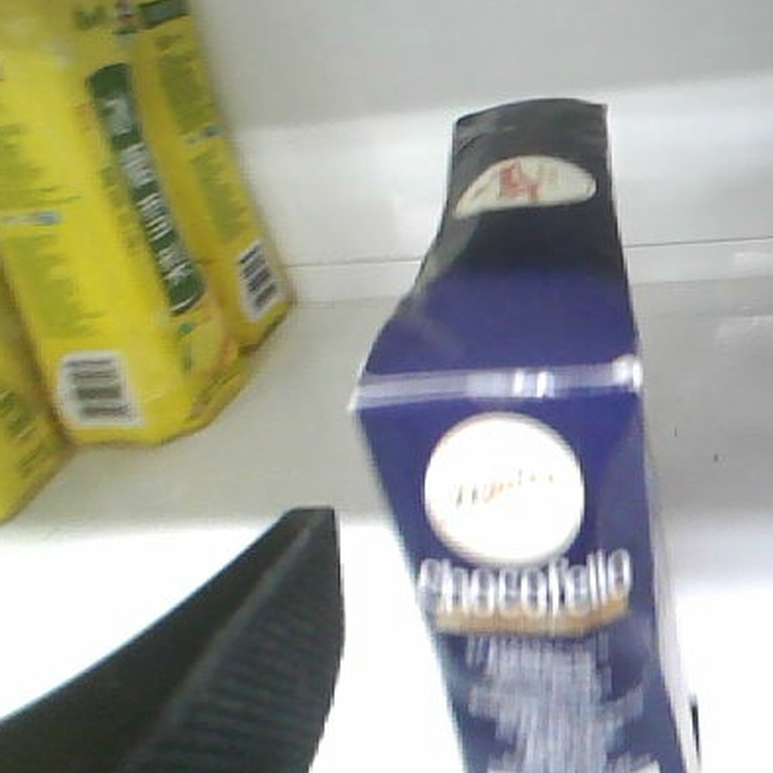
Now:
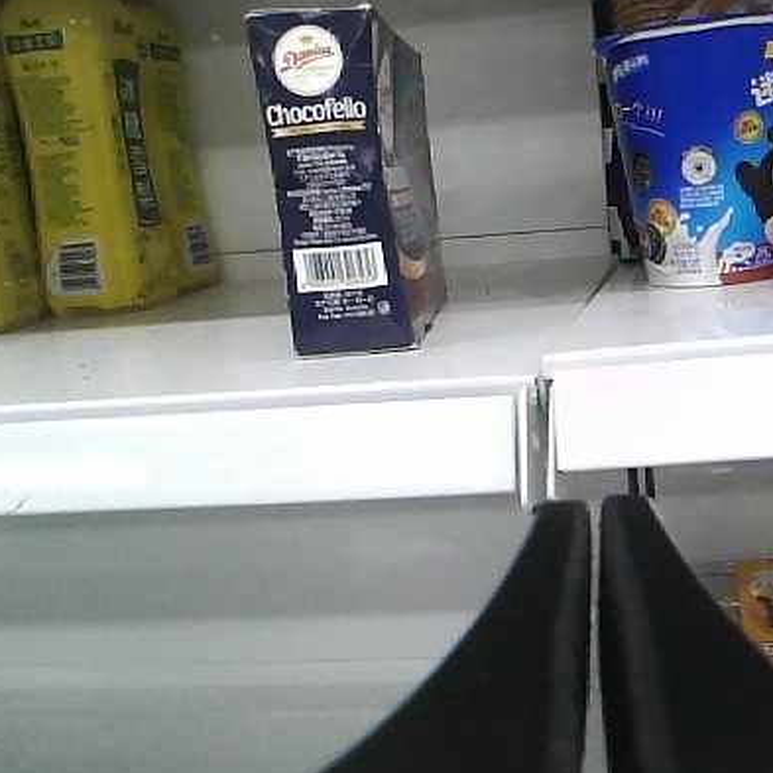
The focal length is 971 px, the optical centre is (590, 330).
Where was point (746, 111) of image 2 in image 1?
out of view
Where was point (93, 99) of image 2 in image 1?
[67, 151]
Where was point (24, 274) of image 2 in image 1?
[23, 421]
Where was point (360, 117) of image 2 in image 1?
[622, 590]
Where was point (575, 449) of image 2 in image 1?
out of view
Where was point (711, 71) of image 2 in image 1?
out of view
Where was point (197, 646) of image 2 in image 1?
hidden
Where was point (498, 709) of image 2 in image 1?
on the gripper
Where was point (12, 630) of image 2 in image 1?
hidden
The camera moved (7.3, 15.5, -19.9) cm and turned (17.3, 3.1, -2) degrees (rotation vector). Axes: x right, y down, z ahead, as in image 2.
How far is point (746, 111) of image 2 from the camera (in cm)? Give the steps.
Match in image 1: out of view, so can't triangulate
Depth ≈ 39.4 cm
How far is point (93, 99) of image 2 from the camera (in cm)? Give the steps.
Match in image 1: (67, 151)
Lens distortion: small
Without the rotation = (67, 151) rotated by (-17.3, -3.1, 2) degrees = (6, 426)
Shift in y = 426 − 99 = 327 px
Pixels from centre = 426 − 330 = 96 px
Depth = (focal length × move down − pixels from centre × move ahead) / shift = (971 × 15.5 − 96 × (-19.9)) / 327 = (15050.5 − (-1910.4)) / 327 = 16960.9 / 327 = 51.9 cm
